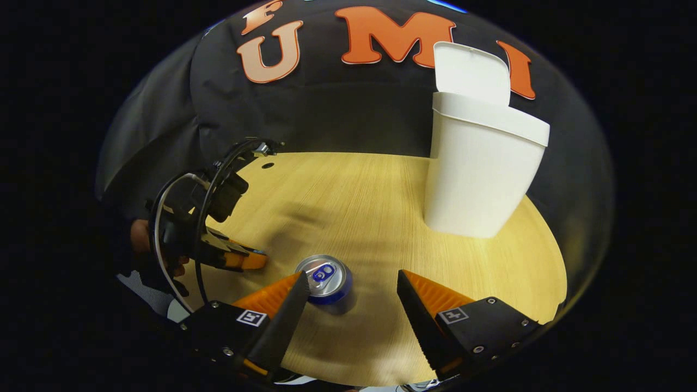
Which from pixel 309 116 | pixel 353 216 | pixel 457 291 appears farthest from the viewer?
pixel 309 116

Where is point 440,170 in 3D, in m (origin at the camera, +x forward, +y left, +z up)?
(0.263, -0.155, 0.059)

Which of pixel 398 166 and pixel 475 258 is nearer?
pixel 475 258

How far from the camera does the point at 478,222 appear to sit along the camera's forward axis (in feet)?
0.90

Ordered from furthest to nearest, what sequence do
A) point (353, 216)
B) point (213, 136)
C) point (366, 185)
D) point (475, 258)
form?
point (213, 136), point (366, 185), point (353, 216), point (475, 258)

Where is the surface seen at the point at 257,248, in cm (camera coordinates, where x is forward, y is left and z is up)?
(32.5, 20.1, -11.8)

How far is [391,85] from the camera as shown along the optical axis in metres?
0.39

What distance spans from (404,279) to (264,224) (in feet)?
1.19

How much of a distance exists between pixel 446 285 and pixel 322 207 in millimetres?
332

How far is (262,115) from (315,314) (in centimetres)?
73.3

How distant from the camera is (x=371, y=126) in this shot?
0.53 meters

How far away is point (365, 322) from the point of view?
200 mm

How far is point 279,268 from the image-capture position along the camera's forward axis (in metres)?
0.29

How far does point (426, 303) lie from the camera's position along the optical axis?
0.280 feet

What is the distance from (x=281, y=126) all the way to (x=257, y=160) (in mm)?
222

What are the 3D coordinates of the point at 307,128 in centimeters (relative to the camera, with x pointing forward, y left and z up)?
(57.8, 15.5, 30.3)

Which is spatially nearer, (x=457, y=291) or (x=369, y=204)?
(x=457, y=291)

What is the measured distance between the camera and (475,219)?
0.27 meters

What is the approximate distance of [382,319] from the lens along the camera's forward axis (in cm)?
20.1

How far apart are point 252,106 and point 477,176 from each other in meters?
0.75

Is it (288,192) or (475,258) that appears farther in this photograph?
(288,192)

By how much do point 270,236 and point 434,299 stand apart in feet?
1.16

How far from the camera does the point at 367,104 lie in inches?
18.15
